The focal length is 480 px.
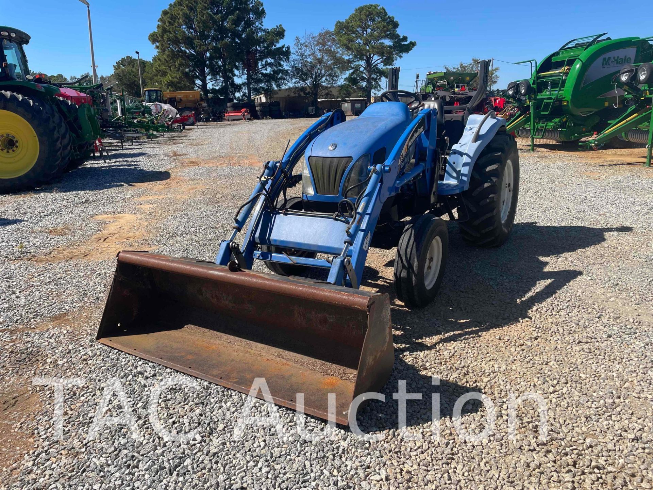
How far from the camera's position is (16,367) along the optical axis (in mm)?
3236

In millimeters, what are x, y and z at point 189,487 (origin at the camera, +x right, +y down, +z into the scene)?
(-640, 1137, 2230)

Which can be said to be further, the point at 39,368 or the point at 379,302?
the point at 39,368

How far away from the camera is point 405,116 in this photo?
4.49 meters

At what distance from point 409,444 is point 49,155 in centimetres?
934

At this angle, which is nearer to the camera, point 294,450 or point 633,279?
point 294,450

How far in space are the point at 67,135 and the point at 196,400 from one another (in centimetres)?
879

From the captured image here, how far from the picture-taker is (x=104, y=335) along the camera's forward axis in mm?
3545

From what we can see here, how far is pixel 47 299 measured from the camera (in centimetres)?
437

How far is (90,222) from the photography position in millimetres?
7242

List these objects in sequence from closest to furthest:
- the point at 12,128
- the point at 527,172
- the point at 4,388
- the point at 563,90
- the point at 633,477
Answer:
1. the point at 633,477
2. the point at 4,388
3. the point at 12,128
4. the point at 527,172
5. the point at 563,90

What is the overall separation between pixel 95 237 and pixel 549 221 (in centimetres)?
635

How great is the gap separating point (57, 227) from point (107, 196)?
2.23 m

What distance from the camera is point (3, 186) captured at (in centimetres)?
910

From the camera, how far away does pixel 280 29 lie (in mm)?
49781

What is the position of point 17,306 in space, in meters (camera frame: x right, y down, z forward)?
(-2.73, 0.54, 4.21)

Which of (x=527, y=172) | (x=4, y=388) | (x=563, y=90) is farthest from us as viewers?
(x=563, y=90)

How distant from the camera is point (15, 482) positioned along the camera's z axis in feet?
7.41

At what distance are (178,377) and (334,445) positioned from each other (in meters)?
1.19

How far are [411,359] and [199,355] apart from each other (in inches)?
56.5

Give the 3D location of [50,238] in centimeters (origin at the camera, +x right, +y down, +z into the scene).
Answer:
(-371, -9, 640)

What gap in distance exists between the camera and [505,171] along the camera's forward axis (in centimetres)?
566
